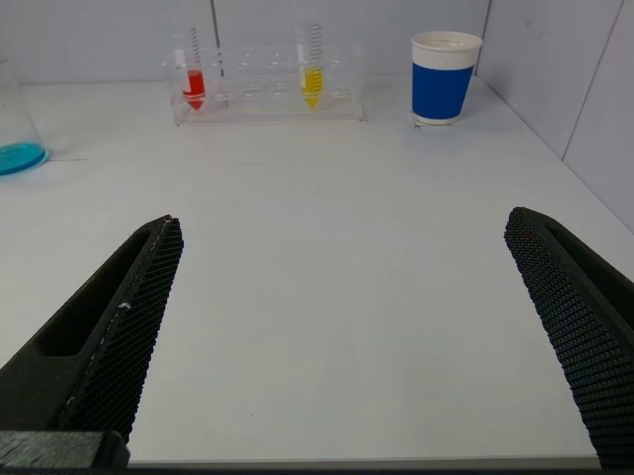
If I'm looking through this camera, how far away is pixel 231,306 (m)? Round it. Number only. 0.29
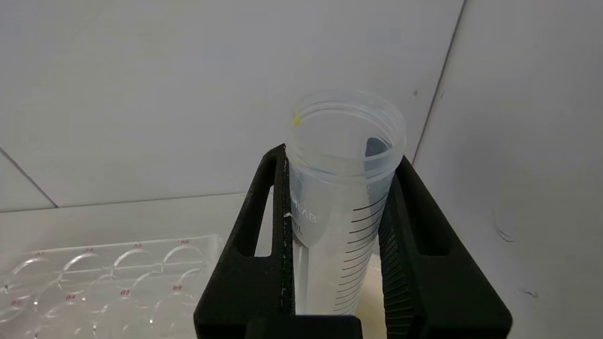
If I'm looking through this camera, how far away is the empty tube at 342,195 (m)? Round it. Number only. 0.13
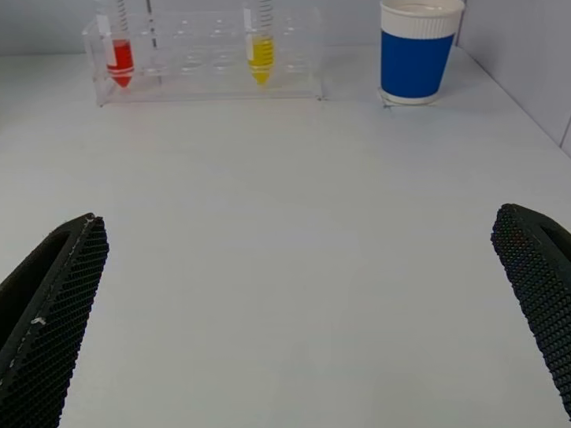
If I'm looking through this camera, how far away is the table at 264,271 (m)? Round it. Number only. 0.33
